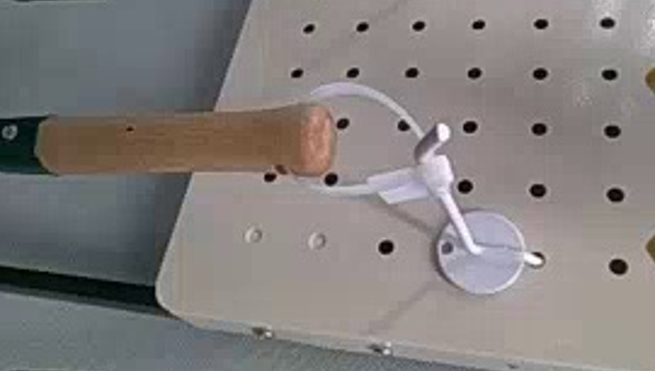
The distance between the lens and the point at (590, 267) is 186 mm.
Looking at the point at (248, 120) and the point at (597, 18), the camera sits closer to the point at (248, 120).
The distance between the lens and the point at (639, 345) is 172 mm.
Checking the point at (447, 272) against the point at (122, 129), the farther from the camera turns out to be the point at (447, 272).
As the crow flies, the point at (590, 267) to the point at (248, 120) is 135 mm.
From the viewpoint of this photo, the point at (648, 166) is 197 mm away.
